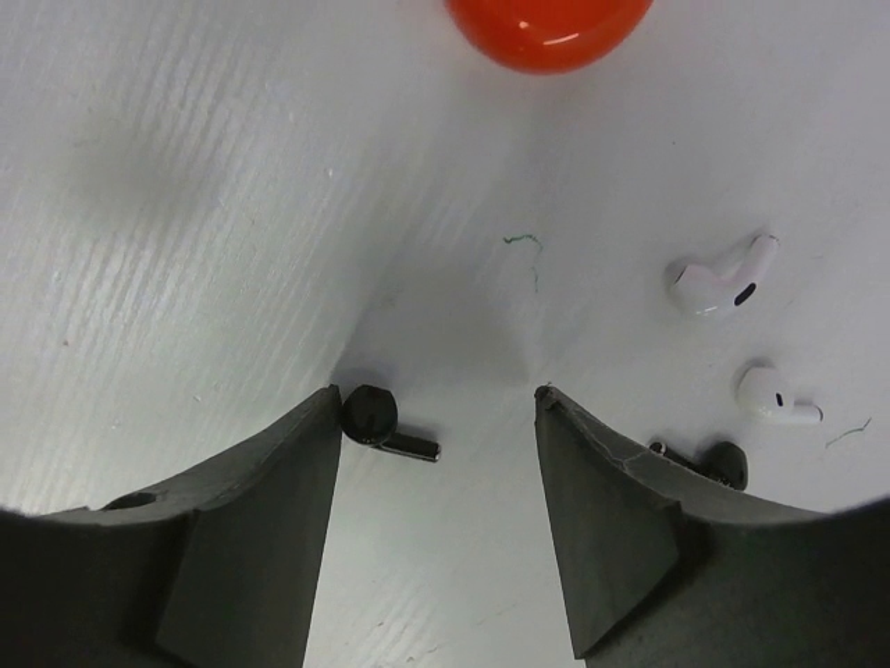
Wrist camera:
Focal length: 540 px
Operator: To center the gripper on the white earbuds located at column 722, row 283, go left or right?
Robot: Right.
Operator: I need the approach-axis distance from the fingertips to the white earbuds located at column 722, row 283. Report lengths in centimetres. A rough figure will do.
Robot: 2 cm.
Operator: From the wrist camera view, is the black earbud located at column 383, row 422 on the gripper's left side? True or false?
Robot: True.
